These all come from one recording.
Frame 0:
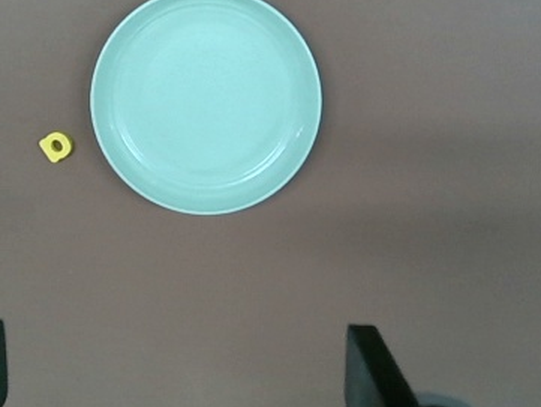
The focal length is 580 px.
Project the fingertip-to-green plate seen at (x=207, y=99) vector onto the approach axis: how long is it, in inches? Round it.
Approximately 14 inches.
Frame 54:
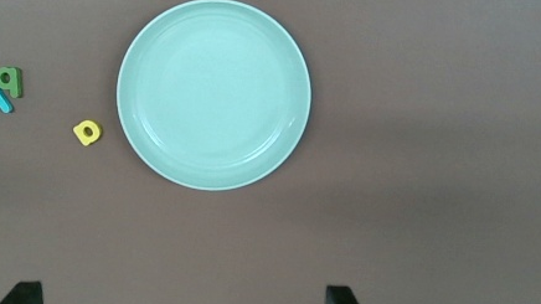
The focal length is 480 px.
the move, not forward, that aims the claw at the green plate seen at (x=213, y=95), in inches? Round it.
Adjust 0 inches to the right and 2 inches up.
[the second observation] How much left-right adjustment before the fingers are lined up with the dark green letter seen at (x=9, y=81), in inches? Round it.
About 8 inches to the left.
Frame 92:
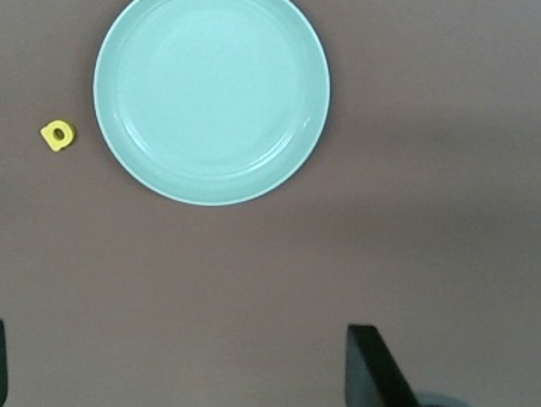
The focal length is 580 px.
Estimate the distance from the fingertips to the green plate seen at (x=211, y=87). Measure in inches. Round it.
Distance is 14 inches.
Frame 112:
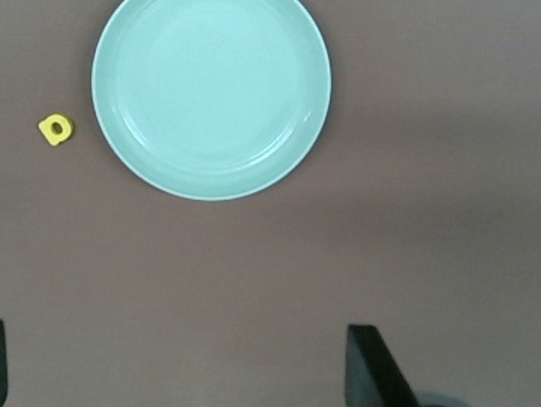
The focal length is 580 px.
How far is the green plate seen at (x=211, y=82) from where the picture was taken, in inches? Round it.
It's roughly 20 inches from the lens.
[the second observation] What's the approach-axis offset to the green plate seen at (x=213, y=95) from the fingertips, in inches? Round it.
Close to 14 inches.
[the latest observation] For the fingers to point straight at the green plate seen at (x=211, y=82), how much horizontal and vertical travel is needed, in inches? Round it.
Roughly 0 inches to the right and 2 inches up.
